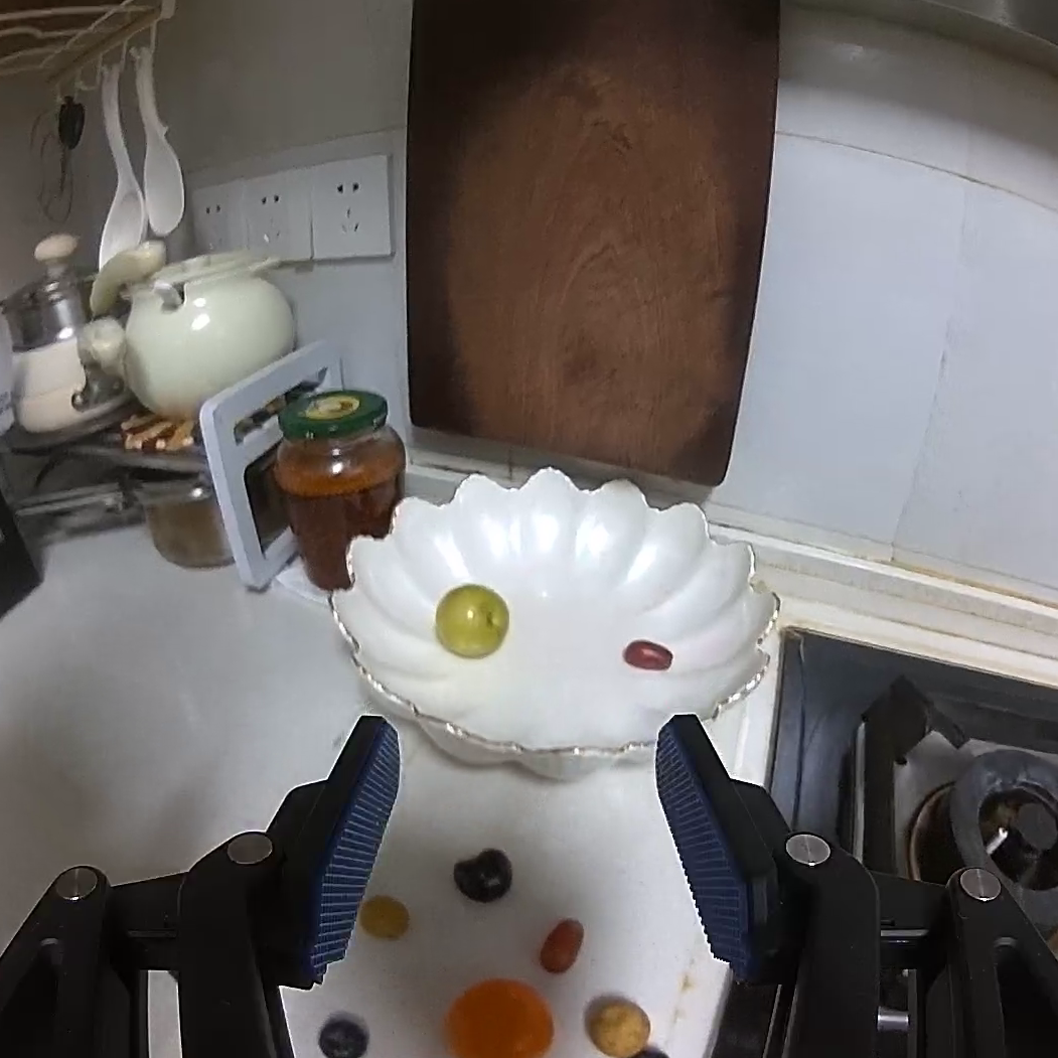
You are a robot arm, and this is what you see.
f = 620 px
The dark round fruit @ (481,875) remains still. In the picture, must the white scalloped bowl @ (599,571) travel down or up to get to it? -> down
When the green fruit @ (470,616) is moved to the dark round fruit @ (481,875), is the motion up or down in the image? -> down
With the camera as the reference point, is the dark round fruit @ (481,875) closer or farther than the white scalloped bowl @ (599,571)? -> closer
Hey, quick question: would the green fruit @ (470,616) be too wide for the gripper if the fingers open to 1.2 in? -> yes
